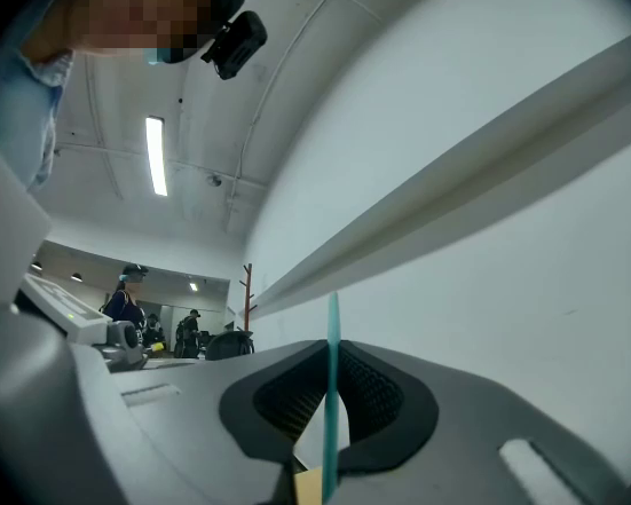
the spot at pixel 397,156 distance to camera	0.433 meters.
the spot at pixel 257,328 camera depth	1.998 meters.
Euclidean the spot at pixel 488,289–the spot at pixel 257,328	2.215 meters.
